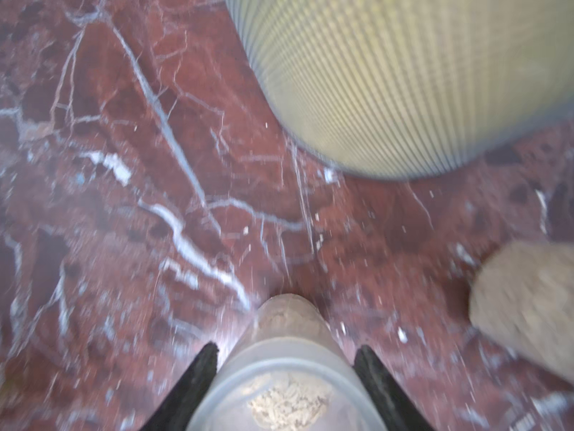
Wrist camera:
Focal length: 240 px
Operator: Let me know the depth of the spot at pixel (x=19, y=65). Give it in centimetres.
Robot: 23.1 cm
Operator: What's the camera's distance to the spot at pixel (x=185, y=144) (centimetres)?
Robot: 20.8 cm
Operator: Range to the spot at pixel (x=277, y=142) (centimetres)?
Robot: 20.1 cm
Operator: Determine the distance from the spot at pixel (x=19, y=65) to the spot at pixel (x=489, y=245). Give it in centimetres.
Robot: 44.0 cm
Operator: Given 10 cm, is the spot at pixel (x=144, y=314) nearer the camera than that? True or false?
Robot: false
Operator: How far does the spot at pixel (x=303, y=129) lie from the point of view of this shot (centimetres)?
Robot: 16.4 cm
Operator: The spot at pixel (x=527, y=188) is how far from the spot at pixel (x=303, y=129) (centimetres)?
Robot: 17.2 cm
